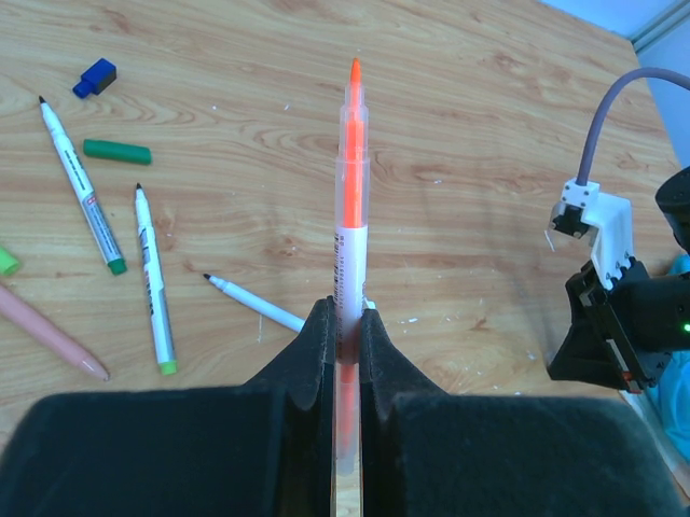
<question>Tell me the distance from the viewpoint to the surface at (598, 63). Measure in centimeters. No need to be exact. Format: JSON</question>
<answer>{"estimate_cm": 68}</answer>
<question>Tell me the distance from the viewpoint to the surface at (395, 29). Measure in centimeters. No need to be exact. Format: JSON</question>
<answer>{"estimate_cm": 48}</answer>
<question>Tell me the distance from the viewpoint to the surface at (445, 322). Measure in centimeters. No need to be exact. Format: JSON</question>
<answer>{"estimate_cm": 38}</answer>
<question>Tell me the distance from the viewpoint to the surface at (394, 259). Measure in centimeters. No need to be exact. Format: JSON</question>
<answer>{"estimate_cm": 37}</answer>
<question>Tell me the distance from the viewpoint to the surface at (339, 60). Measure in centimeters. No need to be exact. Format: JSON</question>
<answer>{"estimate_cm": 42}</answer>
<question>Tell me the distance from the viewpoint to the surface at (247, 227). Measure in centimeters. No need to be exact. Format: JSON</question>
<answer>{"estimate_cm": 32}</answer>
